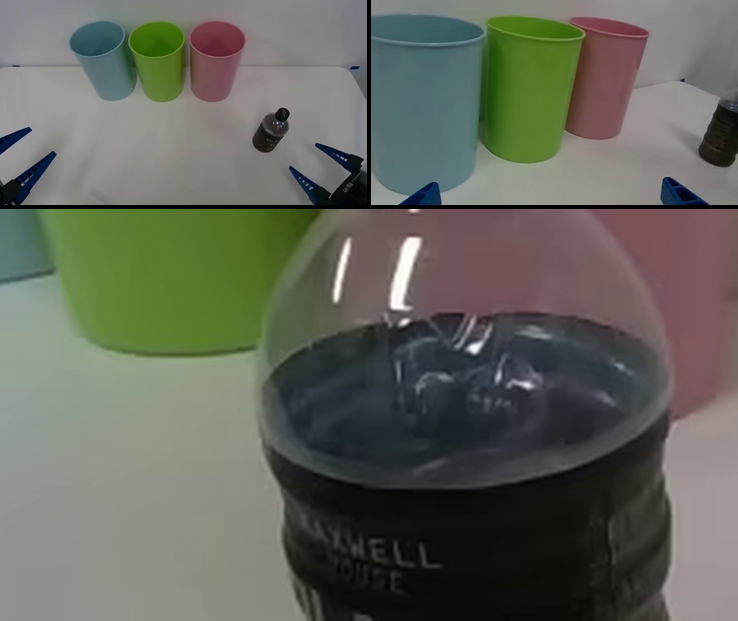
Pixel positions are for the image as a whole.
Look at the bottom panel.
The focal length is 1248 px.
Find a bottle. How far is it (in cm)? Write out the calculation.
Position in the image: (471, 527)
Endpoints: (276, 476), (663, 476)
Apparent size = 663 - 276 = 387 px
Actual size: about 6.1 cm
Distance = focal length * actual size / apparent size = 1248 * 6.1 / 387 = 19.7 cm
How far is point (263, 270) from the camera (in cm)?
50.0
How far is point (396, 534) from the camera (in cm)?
18.2
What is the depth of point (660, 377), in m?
0.195
